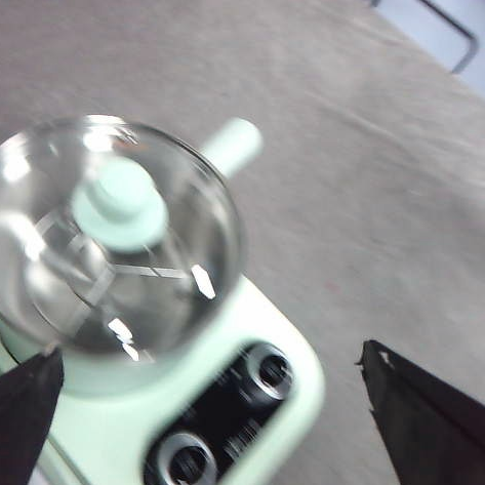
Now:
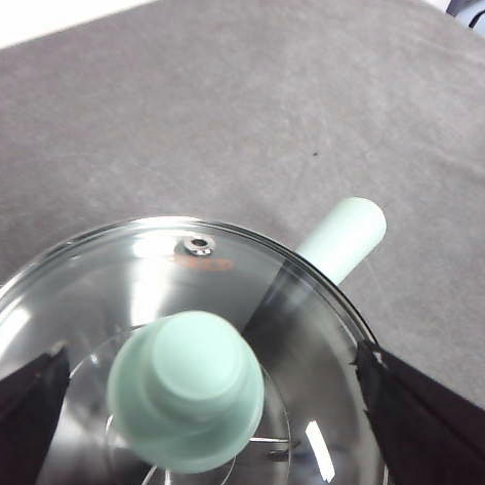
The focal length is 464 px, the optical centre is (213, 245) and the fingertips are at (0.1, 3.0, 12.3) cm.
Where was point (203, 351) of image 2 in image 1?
[129, 183]
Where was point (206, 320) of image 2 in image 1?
[132, 168]
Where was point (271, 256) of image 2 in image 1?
[175, 149]
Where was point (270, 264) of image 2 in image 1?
[174, 153]
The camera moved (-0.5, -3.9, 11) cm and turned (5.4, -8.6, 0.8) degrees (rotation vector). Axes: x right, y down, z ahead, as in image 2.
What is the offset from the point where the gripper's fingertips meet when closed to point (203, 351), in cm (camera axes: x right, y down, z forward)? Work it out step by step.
Same point in image 1: (129, 183)
Lens distortion: small
Without the rotation = (129, 183) rotated by (-5.4, 8.6, -0.8) degrees = (199, 228)
Parallax in y = 228 - 351 = -123 px
Pixels from centre = 228 - 245 = -17 px
Depth = (focal length · move down - pixels from centre · move ahead) / parallax = (464 · (-3.9) - (-17) · 11) / (-123) = (-1809.6 - (-187)) / (-123) = -1622.6 / (-123) = 13.2 cm
Right of the camera = (x - centre x) · depth / focal length = (203 - 213) · 13.2 / 464 = -0.3 cm
Down from the camera = (y - centre y) · depth / focal length = (351 - 245) · 13.2 / 464 = 3.0 cm
Offset = (right, down, depth) - fingertips = (-0.3, 3.0, 13.2) - (0.1, 3.0, 12.3) = (-0.4, 0.0, 0.9) cm
Is that point where the fingertips would close? maybe
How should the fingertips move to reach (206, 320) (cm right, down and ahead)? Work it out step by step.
Same point in image 1: (132, 168)
Lens distortion: small
Without the rotation = (132, 168) rotated by (-5.4, 8.6, -0.8) degrees = (202, 214)
Parallax in y = 214 - 320 = -106 px
Pixels from centre = 214 - 245 = -31 px
Depth = (focal length · move down - pixels from centre · move ahead) / parallax = (464 · (-3.9) - (-31) · 11) / (-106) = (-1809.6 - (-341)) / (-106) = -1468.6 / (-106) = 13.9 cm
Right of the camera = (x - centre x) · depth / focal length = (206 - 213) · 13.9 / 464 = -0.2 cm
Down from the camera = (y - centre y) · depth / focal length = (320 - 245) · 13.9 / 464 = 2.2 cm
Offset = (right, down, depth) - fingertips = (-0.2, 2.2, 13.9) - (0.1, 3.0, 12.3) = (-0.3, -0.8, 1.6) cm
Is that point where the fingertips would close? no
